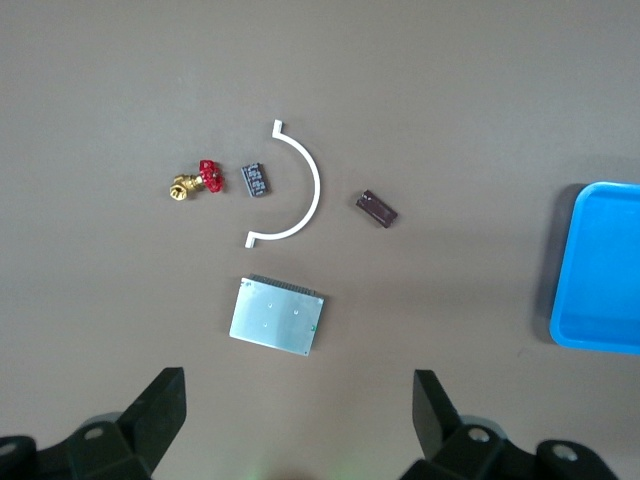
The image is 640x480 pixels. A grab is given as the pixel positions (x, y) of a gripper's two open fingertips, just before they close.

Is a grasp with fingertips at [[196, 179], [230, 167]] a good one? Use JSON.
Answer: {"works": true}

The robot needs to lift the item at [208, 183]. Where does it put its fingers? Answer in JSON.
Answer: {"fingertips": [[204, 150], [223, 201]]}

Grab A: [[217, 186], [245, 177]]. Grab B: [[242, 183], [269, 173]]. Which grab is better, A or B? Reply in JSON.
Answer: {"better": "B", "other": "finger_hits_object"}

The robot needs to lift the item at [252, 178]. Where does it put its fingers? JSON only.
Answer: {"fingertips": [[242, 184], [270, 175]]}

